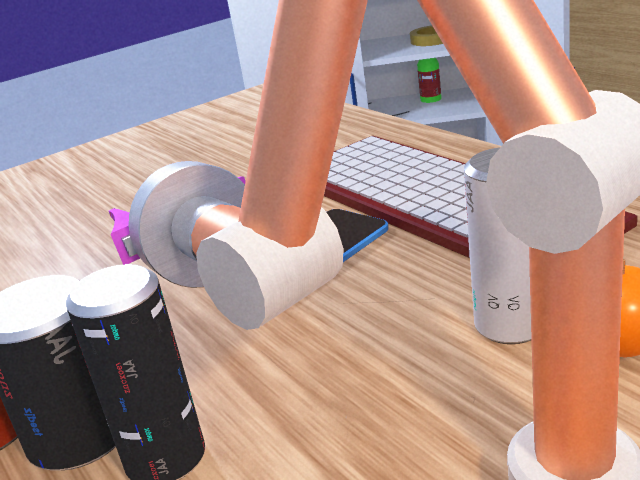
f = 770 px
### Given the spot at (343, 315) and the can at (137, 371), return the one closer to the camera.
can at (137, 371)

### Range to the spot at (126, 312) (cm)? No need to be exact. Leave out the unit.
42

### How far off is the spot at (130, 125) from whoever took this picture (cm)? No need to be exact. Leave out the unit.
341

### From this vantage point, how far off is the spot at (179, 303) (cm)? No need to be exact. Leave out the unit.
68

### Which is further into the scene, the spot at (260, 398) or the spot at (418, 166)?
spot at (418, 166)

### The spot at (204, 395) — depth (cm)? No need to be exact. Leave out the unit.
55

### Give me the direct distance from the can at (137, 371) to the spot at (204, 395). (in cm) No need to be exact. Leave out the unit.
13

### Tell me how far it is between the spot at (343, 315) and the spot at (260, 398). (in cm) No need to be exact. Leave out the unit.
11

